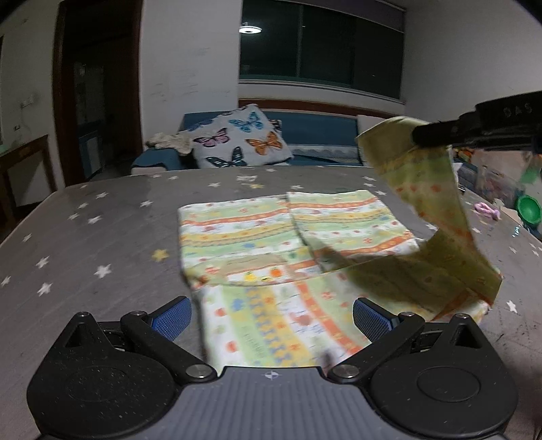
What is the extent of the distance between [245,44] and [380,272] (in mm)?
2714

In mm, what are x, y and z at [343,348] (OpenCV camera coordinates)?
(55, 86, 178)

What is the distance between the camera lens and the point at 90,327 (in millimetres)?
73

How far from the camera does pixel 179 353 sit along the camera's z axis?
0.068 metres

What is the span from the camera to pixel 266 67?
2.209m

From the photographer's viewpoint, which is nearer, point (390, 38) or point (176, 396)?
point (176, 396)

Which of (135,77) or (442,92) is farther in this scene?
(442,92)

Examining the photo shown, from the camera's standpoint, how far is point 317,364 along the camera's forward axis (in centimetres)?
16.7

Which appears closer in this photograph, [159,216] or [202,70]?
[159,216]

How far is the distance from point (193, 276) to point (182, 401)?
0.204 m

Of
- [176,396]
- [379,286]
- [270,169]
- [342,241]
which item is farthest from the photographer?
[270,169]

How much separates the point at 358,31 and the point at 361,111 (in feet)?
3.712

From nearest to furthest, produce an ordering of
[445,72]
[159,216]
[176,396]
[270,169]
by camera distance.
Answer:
[176,396] < [159,216] < [270,169] < [445,72]

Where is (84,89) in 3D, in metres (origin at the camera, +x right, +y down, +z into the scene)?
(-2.818, -2.208, 2.456)

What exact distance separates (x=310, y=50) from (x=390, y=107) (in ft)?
3.793

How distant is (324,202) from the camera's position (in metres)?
0.427

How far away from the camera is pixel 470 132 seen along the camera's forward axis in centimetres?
11.6

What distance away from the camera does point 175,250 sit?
293 millimetres

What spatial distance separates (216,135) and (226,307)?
57.79 inches

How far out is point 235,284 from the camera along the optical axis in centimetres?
23.9

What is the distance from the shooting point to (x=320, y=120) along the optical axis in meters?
1.817

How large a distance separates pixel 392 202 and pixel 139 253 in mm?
444

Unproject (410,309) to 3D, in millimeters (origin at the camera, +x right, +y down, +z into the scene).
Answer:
(135, 70, 216)
